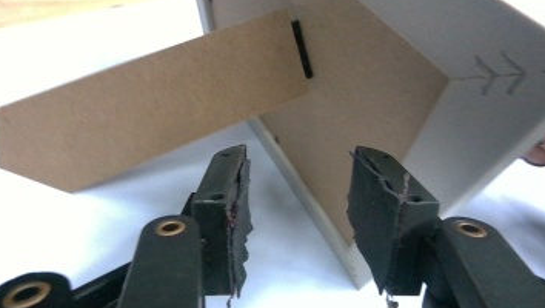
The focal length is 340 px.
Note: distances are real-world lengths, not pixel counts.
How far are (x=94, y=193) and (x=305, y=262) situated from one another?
14.7 centimetres

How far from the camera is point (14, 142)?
18.9cm

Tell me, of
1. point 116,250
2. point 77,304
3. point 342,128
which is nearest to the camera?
point 77,304

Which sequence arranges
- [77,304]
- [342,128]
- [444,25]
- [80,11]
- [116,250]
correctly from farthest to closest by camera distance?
[80,11], [116,250], [342,128], [444,25], [77,304]

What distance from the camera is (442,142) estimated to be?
10.2cm

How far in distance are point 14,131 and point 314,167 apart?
0.177 meters

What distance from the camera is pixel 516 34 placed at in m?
0.069

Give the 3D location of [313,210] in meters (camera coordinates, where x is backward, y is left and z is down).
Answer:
(-0.247, -0.030, 0.042)

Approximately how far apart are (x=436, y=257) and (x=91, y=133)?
17.9 cm

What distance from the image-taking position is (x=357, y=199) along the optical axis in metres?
0.096

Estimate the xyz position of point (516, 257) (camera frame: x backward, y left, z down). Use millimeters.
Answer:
(-60, -45, 19)

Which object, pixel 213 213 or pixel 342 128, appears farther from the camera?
pixel 342 128

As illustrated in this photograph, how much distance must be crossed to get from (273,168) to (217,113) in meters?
0.111

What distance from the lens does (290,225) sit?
0.244 metres

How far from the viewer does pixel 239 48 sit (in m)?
0.160

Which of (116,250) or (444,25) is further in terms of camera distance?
(116,250)

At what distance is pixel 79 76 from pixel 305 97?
0.684 ft

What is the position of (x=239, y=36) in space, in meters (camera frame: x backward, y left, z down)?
(-0.158, 0.016, -0.055)

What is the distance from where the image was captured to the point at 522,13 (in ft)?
0.221

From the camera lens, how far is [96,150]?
189mm

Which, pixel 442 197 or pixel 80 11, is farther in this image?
pixel 80 11

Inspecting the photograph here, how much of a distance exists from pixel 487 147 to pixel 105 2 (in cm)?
44.5

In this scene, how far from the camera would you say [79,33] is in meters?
0.321
